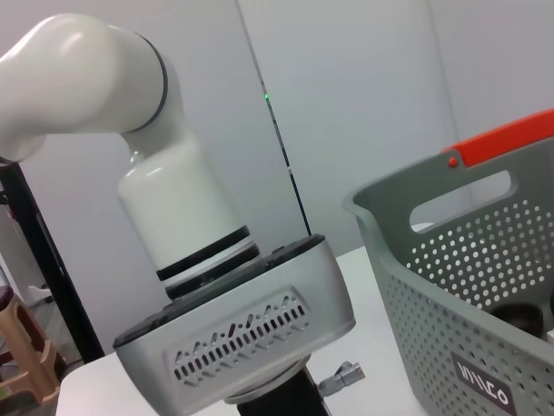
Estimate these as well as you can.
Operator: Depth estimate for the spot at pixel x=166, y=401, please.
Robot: 28.1 centimeters
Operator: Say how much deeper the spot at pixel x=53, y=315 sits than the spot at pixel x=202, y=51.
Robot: 206.6 centimeters
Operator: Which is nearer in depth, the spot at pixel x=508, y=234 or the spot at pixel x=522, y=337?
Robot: the spot at pixel x=522, y=337
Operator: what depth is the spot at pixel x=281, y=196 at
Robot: 89.7 centimeters
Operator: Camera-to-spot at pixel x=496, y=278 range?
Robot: 52.8 centimeters
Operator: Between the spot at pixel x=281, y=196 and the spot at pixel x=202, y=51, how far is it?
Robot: 25.6 centimeters
